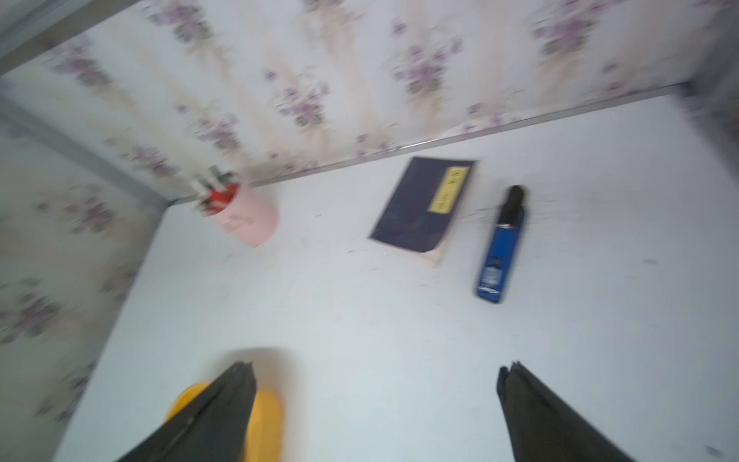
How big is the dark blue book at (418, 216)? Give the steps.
True size ≈ 17.6 cm
Edge pixels: (404, 250), (443, 159)
Apparent size = √((443 − 404)² + (250 − 159)²) = 99 px
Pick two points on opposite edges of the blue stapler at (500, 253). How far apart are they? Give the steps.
True size ≈ 15.4 cm
Edge pixels: (487, 299), (521, 186)
Apparent size = √((521 − 487)² + (299 − 186)²) = 118 px
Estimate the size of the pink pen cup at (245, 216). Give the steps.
True size ≈ 10.7 cm
Edge pixels: (229, 202), (269, 237)
Apparent size = √((269 − 229)² + (237 − 202)²) = 53 px
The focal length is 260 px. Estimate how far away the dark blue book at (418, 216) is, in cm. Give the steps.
Distance from the camera = focal length × true size ÷ apparent size = 260 × 17.6 ÷ 99 = 46.2 cm
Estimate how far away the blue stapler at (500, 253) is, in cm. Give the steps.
Distance from the camera = focal length × true size ÷ apparent size = 260 × 15.4 ÷ 118 = 33.9 cm
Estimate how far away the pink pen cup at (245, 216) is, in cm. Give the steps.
Distance from the camera = focal length × true size ÷ apparent size = 260 × 10.7 ÷ 53 = 52.5 cm
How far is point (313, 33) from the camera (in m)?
0.413
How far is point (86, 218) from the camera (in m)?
0.596
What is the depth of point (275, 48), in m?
0.431
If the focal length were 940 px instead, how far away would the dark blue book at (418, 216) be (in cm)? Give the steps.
Distance from the camera = focal length × true size ÷ apparent size = 940 × 17.6 ÷ 99 = 167.1 cm
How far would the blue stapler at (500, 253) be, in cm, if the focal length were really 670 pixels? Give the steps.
Distance from the camera = focal length × true size ÷ apparent size = 670 × 15.4 ÷ 118 = 87.4 cm
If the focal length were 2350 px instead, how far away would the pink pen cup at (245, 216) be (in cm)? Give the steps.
Distance from the camera = focal length × true size ÷ apparent size = 2350 × 10.7 ÷ 53 = 474.4 cm
